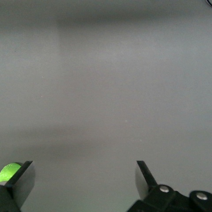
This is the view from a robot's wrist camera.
What's the depth to pixel (141, 139)? No need to be exact.
Estimated at 598mm.
Judging from the image, how far is pixel (141, 139) from pixel (151, 144)? No need to be exact.
They're about 38mm apart.
how far away is pixel (190, 35) from pixel (173, 67)
No need to be exact.
Straight line: 108mm.
How far back from the lens is pixel (190, 35)? No need to be exact.
Around 551mm.
If I'm looking through this camera, how far away is pixel (7, 10)? No need to be exact.
Depth: 498mm.
What's the distance to pixel (151, 144) from the camera position? No need to be exact.
Roughly 604mm from the viewpoint.
